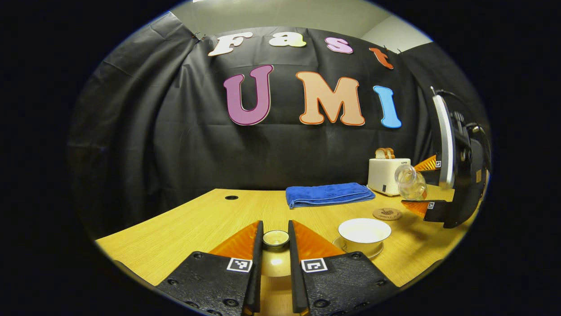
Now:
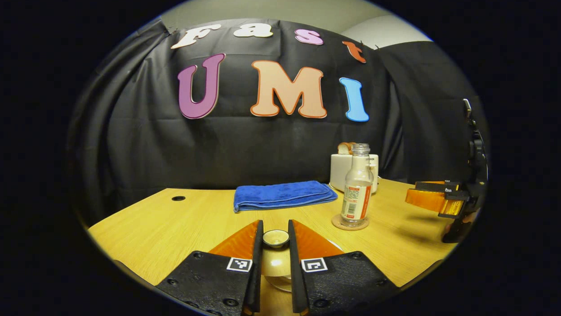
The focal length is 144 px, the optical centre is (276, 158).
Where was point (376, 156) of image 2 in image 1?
[408, 160]
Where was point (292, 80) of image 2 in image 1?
[333, 90]
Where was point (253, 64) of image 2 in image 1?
[297, 74]
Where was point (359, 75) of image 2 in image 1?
[389, 82]
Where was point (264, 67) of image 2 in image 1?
[308, 78]
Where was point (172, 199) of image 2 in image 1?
[225, 198]
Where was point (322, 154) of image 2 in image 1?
[362, 158]
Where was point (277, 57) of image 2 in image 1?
[316, 68]
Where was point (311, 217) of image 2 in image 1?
[356, 212]
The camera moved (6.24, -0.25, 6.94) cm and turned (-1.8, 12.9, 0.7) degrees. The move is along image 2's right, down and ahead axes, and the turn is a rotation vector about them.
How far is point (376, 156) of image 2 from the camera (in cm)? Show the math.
In image 1: (408, 160)
Lens distortion: too large to triangulate
Depth ≈ 38.8 cm
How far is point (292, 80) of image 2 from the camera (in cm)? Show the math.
In image 1: (333, 90)
Lens distortion: too large to triangulate
Depth ≈ 55.7 cm
